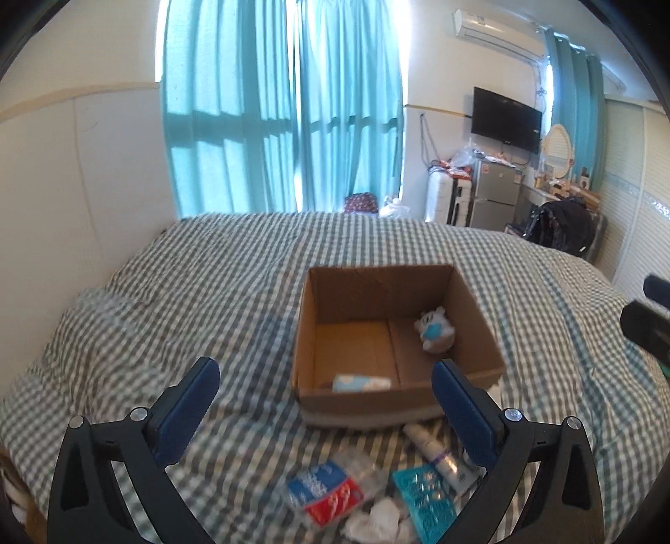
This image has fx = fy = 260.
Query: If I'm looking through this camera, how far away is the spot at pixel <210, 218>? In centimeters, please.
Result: 72.6cm.
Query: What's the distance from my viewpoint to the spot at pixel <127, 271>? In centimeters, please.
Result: 49.6cm.
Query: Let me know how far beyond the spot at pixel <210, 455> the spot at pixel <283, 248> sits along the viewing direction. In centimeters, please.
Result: 35.0cm.
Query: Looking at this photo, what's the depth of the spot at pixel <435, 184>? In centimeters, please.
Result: 170.2cm.
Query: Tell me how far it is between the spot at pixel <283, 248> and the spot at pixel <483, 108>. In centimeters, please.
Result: 211.0cm.
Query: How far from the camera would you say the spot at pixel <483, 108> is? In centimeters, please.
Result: 141.6cm.
